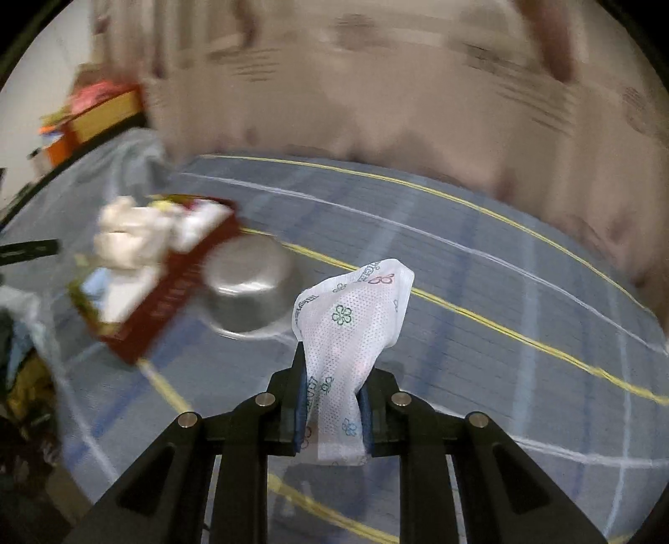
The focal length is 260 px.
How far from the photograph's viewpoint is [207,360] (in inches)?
8.09

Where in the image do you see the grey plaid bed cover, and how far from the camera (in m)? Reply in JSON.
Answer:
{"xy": [481, 293], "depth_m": 0.256}

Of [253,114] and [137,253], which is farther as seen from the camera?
[253,114]

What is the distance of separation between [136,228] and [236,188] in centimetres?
24.5

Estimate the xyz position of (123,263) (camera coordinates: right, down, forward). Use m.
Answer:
(-0.215, -0.021, 0.200)

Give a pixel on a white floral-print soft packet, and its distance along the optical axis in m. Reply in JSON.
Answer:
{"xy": [348, 335], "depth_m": 0.097}

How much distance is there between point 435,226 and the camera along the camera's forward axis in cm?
33.5

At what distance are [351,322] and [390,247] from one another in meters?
0.22

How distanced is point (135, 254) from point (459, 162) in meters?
0.48

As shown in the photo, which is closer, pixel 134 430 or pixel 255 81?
pixel 134 430

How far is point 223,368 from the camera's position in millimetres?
202

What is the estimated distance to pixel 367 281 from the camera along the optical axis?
11.4 centimetres

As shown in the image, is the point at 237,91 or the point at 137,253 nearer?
the point at 137,253

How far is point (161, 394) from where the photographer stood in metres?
0.18

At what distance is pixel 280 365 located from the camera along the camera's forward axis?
0.676ft

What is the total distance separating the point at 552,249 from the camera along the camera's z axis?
0.984 feet

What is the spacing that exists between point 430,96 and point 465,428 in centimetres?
43.6

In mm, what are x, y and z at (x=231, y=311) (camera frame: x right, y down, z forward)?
(-93, 25, 221)

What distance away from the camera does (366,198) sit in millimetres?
381
